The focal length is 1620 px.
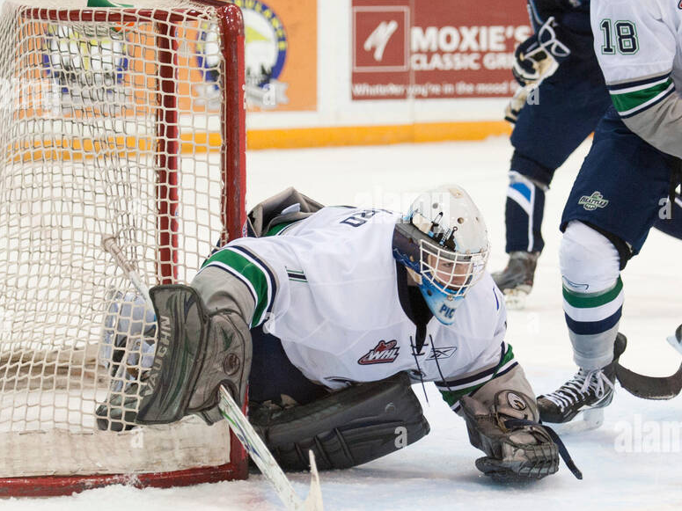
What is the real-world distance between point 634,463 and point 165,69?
1.23 m

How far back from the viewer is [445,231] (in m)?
2.79

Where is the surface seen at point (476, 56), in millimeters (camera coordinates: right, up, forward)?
(729, 1070, 8702)

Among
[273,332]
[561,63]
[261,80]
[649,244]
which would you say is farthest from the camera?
[261,80]

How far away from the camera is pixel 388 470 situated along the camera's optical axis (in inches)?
126

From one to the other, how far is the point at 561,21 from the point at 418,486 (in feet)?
7.37

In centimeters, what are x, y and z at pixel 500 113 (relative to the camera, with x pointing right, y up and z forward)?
(87, 77, 884)

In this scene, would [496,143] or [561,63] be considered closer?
[561,63]

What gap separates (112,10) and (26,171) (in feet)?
1.27

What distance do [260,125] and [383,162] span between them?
32.1 inches

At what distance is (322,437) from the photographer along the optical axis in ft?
10.1

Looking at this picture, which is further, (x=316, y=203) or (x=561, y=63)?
(x=561, y=63)

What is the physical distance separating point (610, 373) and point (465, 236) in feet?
3.00

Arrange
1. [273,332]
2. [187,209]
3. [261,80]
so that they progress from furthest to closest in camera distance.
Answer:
[261,80] → [187,209] → [273,332]

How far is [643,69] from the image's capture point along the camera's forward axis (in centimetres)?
327

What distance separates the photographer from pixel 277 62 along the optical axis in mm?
8351

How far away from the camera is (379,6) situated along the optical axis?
27.9 feet

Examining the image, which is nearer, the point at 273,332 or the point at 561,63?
the point at 273,332

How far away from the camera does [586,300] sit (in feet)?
11.3

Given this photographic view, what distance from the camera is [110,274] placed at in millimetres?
3225

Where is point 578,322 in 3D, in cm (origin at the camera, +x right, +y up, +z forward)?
(51, -14, 349)

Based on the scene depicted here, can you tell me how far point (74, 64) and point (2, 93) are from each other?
15cm

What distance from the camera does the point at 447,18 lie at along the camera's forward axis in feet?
28.2
